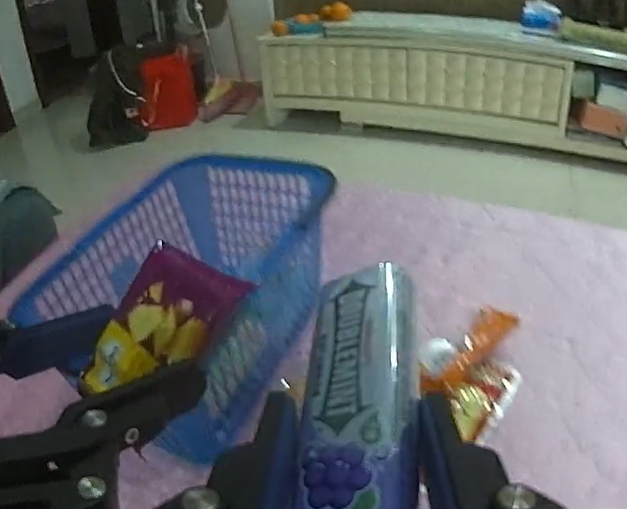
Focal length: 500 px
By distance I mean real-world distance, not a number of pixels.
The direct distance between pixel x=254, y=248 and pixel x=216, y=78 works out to 1922 mm.
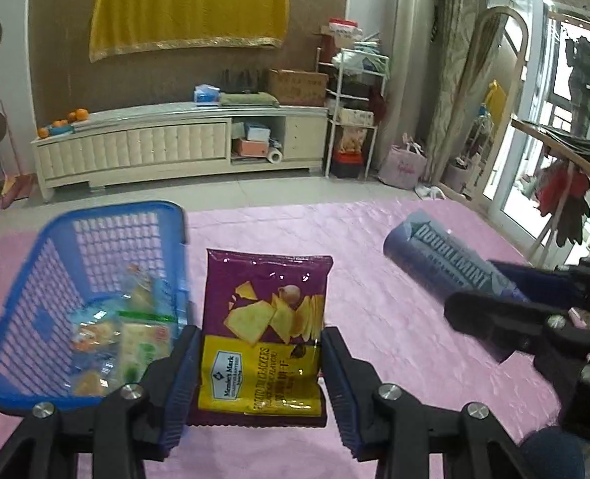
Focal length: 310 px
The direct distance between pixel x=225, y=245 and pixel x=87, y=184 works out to 1569 mm.
